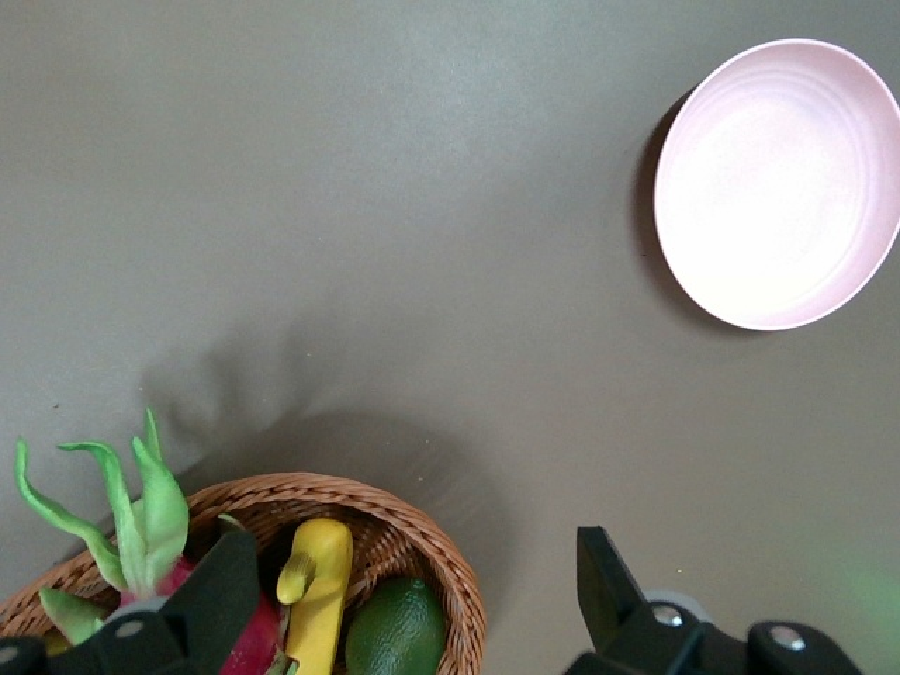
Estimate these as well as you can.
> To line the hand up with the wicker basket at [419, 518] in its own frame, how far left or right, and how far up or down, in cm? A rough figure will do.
You'd move 1 cm left and 7 cm down.
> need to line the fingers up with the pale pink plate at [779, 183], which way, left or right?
The pale pink plate at [779, 183]? right.
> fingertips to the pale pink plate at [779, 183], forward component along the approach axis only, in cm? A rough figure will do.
That'd be 25 cm.
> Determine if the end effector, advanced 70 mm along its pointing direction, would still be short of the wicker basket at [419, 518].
yes
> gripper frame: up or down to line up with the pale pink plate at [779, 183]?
Shift up.
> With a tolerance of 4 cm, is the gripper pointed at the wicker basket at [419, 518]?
no
